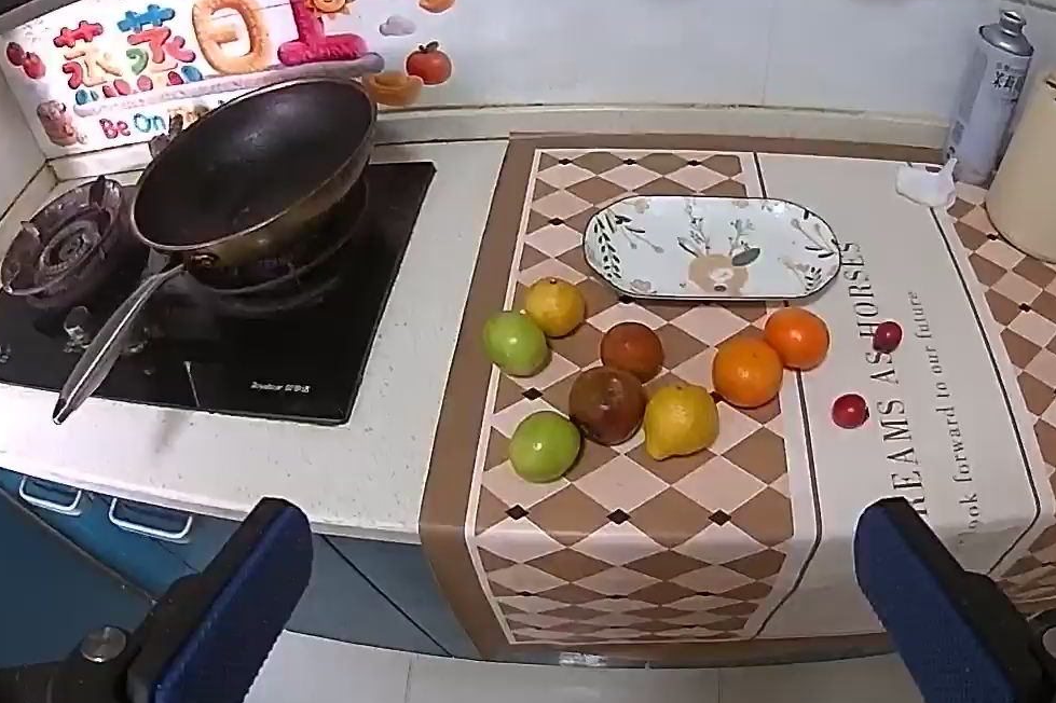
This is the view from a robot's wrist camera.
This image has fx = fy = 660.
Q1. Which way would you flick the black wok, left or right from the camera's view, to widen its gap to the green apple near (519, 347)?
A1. left

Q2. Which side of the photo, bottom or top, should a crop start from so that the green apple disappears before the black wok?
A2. bottom

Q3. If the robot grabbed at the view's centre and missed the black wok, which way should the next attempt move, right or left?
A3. left

